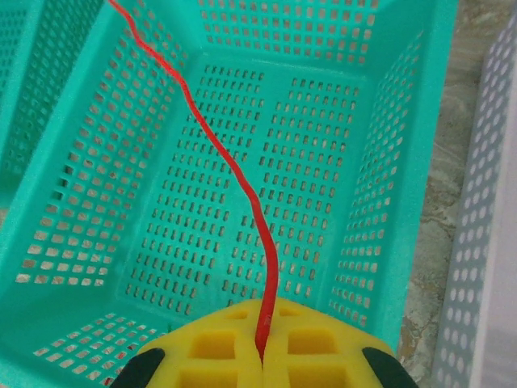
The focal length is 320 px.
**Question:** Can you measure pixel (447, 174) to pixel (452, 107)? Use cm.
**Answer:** 6.7 centimeters.

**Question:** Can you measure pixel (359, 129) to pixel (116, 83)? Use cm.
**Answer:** 22.1 centimeters.

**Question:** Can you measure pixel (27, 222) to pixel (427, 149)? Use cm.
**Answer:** 26.4 centimeters.

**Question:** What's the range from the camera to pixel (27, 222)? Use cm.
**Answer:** 21.5 centimeters.

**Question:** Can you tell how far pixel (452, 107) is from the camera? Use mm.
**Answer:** 295 millimeters.

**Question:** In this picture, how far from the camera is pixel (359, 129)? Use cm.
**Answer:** 29.9 centimeters.

